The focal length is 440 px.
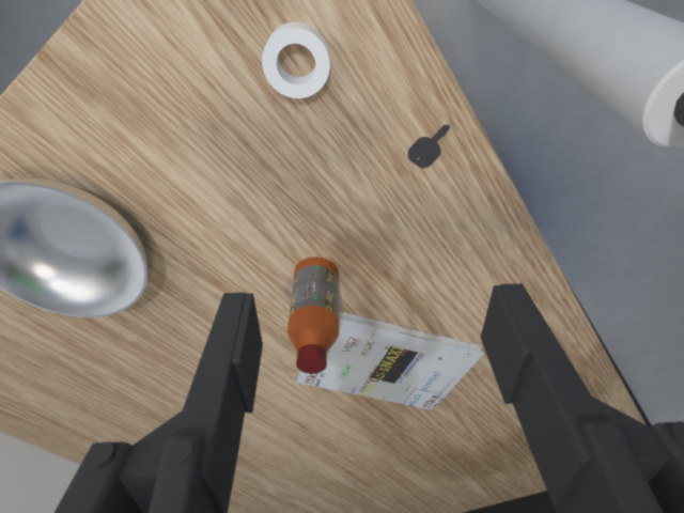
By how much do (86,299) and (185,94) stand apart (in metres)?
0.28

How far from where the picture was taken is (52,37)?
1.174 feet

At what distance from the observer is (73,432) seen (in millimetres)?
759

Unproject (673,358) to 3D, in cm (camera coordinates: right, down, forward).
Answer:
(131.4, 40.4, 173.6)

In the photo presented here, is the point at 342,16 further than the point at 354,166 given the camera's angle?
No

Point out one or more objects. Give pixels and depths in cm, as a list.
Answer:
- key [426,149]: 41.8 cm
- book [393,362]: 61.7 cm
- bowl [67,250]: 49.5 cm
- bottle [314,312]: 44.1 cm

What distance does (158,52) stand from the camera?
1.197ft

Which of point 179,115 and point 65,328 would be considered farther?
point 65,328

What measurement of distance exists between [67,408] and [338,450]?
46.1cm

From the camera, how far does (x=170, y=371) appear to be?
0.65 m

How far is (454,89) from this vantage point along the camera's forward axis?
38.5 cm

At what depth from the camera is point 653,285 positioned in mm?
1479

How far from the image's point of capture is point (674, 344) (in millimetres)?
1680

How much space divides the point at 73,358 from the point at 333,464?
496 mm

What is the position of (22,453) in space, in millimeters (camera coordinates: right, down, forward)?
(-560, 346, 769)

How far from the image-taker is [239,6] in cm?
34.4

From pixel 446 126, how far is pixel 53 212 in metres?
0.41

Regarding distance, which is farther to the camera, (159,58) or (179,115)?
(179,115)
